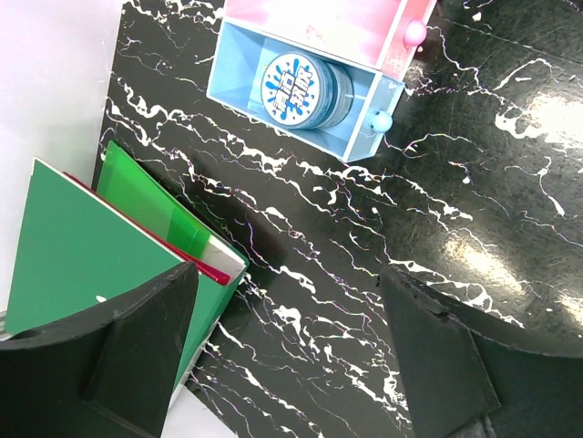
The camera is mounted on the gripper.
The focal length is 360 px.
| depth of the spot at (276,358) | 468 millimeters. |
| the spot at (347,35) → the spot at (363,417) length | 423 millimeters. |
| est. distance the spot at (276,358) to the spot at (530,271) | 311 millimeters. |
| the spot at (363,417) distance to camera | 419 millimeters. |
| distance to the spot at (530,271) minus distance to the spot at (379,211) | -57 millimeters. |
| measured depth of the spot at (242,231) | 458 millimeters. |
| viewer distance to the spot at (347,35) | 346 millimeters. |
